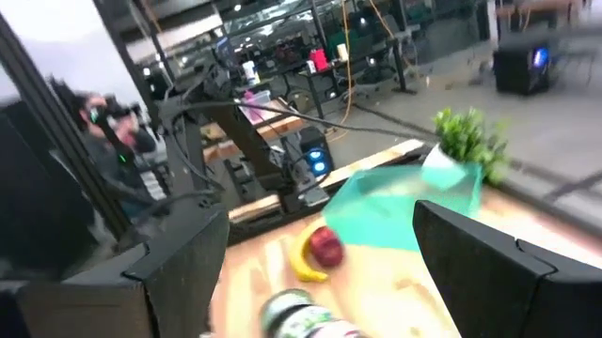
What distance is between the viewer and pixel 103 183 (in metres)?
0.613

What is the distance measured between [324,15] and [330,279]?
4.301 m

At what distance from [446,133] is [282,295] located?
44.8 cm

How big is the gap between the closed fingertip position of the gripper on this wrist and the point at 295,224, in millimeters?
603

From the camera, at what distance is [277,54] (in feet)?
13.905

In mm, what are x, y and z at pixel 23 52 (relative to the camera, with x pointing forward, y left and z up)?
(544, 496, 206)

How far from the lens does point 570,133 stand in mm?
2191

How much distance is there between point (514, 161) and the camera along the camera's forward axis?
6.905 ft

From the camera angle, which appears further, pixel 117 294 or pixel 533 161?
pixel 533 161

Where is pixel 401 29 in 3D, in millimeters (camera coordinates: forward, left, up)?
(4334, -1449, 1955)

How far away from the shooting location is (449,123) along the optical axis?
616 mm

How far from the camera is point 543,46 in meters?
2.846

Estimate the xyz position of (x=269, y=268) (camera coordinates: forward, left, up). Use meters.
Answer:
(0.587, 0.058, -0.197)

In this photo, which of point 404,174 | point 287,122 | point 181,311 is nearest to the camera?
point 181,311

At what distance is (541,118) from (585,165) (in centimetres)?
85.4

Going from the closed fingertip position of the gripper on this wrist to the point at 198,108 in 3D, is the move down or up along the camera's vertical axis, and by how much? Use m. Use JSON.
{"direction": "up", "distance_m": 0.103}

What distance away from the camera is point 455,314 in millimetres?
84

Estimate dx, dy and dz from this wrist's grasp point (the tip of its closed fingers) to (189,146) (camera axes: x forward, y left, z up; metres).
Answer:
(0.314, 0.163, 0.046)

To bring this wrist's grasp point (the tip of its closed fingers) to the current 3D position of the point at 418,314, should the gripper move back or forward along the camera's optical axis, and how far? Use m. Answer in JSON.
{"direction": "forward", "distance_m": 0.291}

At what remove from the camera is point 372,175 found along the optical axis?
68.5 cm

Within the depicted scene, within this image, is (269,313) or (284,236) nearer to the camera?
(269,313)

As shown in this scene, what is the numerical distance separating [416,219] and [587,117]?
310.8 centimetres

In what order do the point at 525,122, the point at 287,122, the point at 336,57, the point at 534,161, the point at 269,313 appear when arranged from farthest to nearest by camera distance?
the point at 336,57 > the point at 525,122 > the point at 534,161 > the point at 287,122 > the point at 269,313

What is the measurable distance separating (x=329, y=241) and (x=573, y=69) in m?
3.817

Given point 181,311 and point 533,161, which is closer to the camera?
point 181,311

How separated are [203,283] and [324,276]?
44.7 centimetres

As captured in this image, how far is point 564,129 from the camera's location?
7.429 feet
